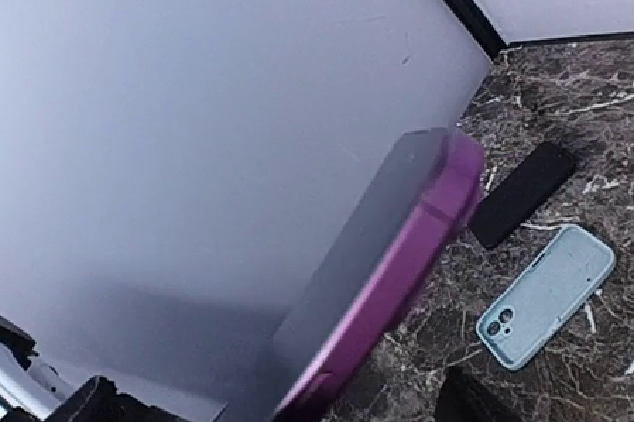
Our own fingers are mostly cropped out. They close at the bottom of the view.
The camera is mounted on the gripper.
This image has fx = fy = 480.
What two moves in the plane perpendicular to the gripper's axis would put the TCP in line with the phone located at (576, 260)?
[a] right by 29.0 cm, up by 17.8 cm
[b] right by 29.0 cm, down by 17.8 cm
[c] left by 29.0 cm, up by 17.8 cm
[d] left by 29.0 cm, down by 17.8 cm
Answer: [b] right by 29.0 cm, down by 17.8 cm
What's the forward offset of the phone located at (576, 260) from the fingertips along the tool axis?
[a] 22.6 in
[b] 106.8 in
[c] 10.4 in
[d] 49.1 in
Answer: [c] 10.4 in
